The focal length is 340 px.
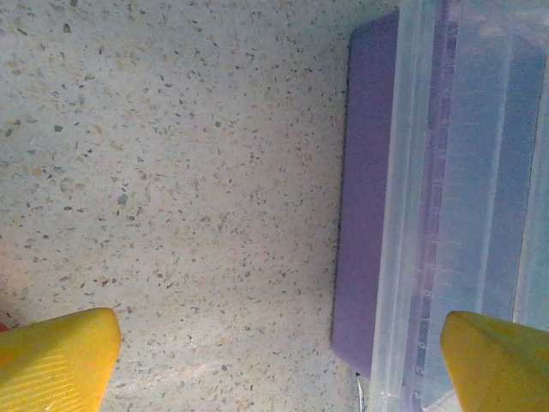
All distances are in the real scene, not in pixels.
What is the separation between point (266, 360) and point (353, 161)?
0.146m

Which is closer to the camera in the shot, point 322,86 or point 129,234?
point 129,234

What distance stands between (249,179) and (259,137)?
25 mm

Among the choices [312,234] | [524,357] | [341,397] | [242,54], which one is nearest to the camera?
[524,357]

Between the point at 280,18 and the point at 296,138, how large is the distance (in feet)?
0.231

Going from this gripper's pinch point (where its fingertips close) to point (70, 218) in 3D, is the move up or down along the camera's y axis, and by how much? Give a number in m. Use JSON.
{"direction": "up", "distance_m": 0.029}

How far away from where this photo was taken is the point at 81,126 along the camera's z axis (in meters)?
0.141

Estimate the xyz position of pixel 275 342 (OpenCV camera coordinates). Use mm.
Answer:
(1, 92, 224)

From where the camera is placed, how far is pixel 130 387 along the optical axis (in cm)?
16.7

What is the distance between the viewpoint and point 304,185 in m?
0.223

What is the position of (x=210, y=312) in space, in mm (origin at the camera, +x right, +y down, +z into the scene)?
(-36, 61, 190)

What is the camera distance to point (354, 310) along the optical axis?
0.233 meters

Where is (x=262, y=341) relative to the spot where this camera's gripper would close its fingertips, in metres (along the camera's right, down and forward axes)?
(-0.009, 0.054, 0.124)

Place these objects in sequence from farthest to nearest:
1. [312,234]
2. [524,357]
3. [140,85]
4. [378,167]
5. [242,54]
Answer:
[312,234], [378,167], [242,54], [140,85], [524,357]

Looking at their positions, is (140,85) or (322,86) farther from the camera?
(322,86)

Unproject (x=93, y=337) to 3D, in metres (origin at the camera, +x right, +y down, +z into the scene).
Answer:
(-0.045, 0.033, 0.082)

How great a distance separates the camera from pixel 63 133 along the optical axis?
13.7cm

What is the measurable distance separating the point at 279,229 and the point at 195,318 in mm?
73

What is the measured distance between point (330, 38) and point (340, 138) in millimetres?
67

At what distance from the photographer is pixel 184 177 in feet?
0.562

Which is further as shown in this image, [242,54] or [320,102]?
[320,102]

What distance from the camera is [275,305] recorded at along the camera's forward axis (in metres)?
0.220

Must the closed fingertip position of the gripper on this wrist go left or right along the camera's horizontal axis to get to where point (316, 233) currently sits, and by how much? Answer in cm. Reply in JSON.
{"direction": "right", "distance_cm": 2.8}

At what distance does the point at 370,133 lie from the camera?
21.6 centimetres

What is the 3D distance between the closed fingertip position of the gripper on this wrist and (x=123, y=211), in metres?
0.100

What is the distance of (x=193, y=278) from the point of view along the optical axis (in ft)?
0.595

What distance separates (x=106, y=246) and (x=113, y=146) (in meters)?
0.046
